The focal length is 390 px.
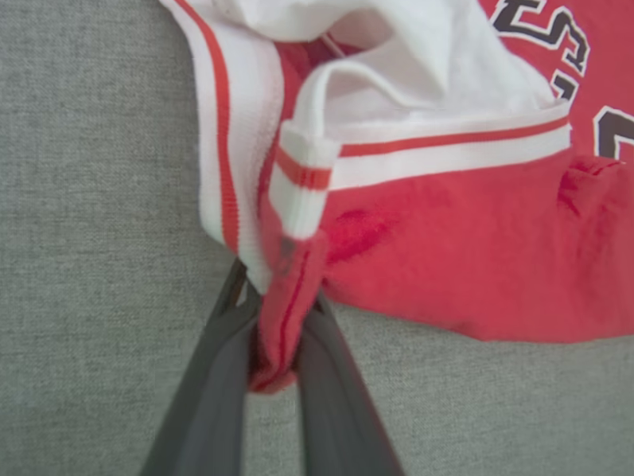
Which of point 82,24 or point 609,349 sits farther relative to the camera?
point 609,349

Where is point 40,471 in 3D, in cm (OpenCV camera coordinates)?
(-8.2, 7.0, 10.3)

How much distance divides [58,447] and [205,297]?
0.063 m

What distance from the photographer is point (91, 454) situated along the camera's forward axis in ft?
0.357

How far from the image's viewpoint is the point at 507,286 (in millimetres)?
160

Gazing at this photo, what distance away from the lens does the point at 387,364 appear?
151 mm

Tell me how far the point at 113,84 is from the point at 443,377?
16.1cm

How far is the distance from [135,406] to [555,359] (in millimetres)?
175

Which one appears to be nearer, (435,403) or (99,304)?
(99,304)

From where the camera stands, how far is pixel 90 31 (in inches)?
4.47

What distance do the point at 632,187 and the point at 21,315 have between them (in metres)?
0.257

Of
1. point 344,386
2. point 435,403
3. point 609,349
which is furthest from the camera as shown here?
point 609,349

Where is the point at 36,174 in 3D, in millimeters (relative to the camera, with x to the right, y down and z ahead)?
(-85, -19, 105)

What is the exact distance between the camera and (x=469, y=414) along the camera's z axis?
0.547 ft

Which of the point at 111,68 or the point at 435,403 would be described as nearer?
the point at 111,68

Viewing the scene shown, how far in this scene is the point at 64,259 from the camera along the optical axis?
10.7cm

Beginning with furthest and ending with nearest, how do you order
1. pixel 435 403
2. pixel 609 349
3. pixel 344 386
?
pixel 609 349 > pixel 435 403 > pixel 344 386

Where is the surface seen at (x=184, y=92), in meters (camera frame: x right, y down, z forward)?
(-0.044, -0.049, 0.124)

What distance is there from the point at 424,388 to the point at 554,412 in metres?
0.071

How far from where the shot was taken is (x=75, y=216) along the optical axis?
109mm

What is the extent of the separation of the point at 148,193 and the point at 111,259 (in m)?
0.024

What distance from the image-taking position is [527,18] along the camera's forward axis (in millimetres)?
174

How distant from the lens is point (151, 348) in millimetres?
117
